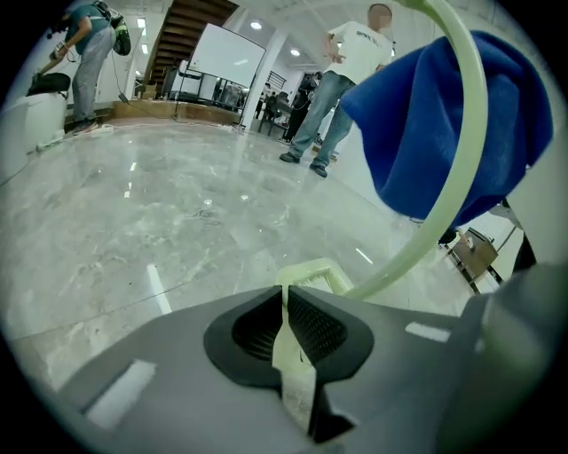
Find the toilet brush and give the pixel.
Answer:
[461, 178]

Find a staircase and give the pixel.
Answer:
(191,19)

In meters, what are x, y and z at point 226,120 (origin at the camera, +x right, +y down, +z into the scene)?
(-1.189, -2.074, 2.187)

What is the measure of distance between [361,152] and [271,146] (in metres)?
0.985

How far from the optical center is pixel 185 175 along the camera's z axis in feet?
1.250

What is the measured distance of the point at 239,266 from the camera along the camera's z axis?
229mm

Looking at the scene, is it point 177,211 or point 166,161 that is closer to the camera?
point 177,211

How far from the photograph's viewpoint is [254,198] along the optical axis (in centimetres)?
42.7

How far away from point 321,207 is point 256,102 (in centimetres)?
312.9

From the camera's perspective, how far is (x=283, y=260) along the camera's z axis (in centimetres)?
27.9

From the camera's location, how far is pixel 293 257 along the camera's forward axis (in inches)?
11.60

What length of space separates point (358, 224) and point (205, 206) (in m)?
0.622

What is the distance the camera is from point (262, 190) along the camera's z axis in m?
0.491

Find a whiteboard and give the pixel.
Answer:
(226, 58)

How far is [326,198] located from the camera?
69.6 cm

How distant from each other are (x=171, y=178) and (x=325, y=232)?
530 millimetres

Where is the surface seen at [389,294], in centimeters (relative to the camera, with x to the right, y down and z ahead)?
(30.8, 21.7, 30.9)

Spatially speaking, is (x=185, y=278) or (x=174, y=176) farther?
(x=174, y=176)

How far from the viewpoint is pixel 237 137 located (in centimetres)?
122.8

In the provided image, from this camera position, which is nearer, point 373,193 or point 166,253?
point 166,253
